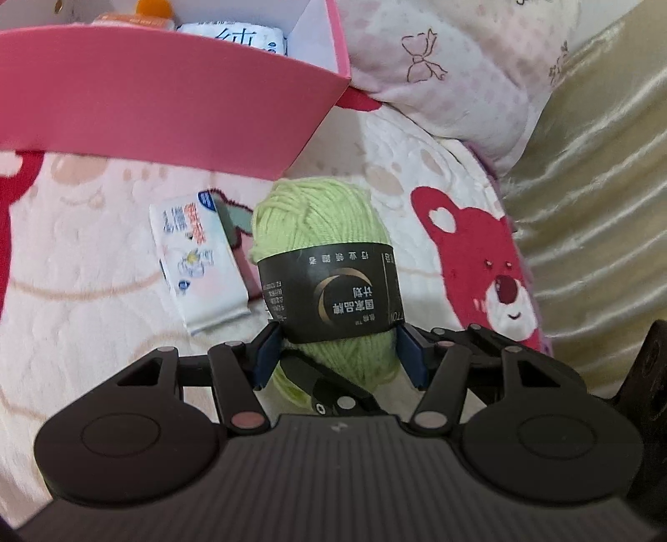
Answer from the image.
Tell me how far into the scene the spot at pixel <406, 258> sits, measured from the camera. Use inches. roughly 10.5 in
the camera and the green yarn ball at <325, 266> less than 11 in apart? yes
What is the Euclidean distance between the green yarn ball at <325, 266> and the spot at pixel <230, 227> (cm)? roughly 9.7 cm
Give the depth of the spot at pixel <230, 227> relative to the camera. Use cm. roughly 20.1 cm
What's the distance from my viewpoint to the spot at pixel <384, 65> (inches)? roughly 12.2 in
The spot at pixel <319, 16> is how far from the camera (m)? roughly 0.213 m
